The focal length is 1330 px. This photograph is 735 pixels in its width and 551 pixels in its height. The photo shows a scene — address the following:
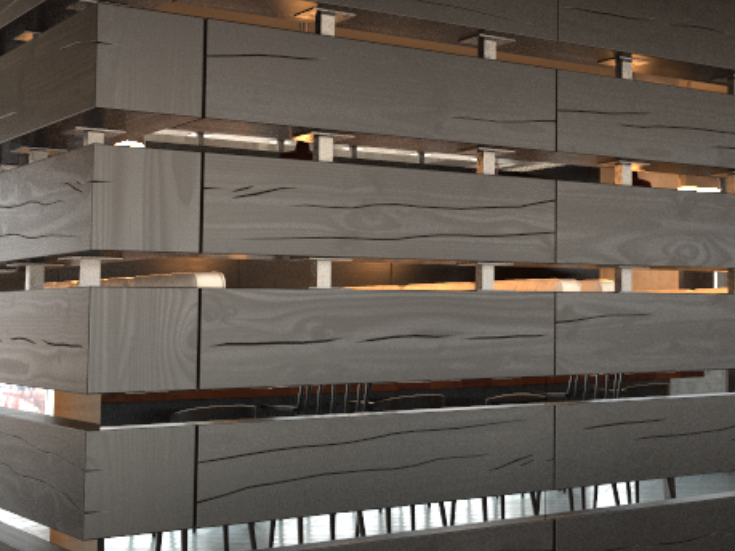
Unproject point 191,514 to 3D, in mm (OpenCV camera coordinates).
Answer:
(-459, 667, 4001)

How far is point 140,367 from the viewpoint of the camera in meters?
3.95

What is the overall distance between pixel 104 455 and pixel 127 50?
1.10 metres

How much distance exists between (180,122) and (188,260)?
19.8 ft

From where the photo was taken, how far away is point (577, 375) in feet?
15.3

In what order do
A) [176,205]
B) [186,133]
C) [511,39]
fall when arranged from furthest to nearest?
[186,133], [511,39], [176,205]

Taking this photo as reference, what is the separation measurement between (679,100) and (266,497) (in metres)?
2.05

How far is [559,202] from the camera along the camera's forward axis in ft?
15.1

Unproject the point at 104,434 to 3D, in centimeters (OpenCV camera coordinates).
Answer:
(-67, 43, 390)

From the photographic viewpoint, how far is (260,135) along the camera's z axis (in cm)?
438

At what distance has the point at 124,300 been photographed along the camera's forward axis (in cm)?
393

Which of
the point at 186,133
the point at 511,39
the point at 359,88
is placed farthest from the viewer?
the point at 186,133

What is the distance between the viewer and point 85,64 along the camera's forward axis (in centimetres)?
399

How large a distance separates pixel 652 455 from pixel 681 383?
1.04ft

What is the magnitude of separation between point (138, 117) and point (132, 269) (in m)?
5.96

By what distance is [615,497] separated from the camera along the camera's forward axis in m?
4.73

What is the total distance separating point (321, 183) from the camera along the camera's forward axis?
4196 mm

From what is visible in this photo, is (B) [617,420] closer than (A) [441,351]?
No

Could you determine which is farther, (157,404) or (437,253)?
(437,253)

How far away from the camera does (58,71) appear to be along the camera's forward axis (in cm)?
422

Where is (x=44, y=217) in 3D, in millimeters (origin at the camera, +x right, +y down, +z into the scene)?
(-908, -176, 4304)

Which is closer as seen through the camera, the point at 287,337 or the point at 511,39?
the point at 287,337

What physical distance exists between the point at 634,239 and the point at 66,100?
6.23 ft
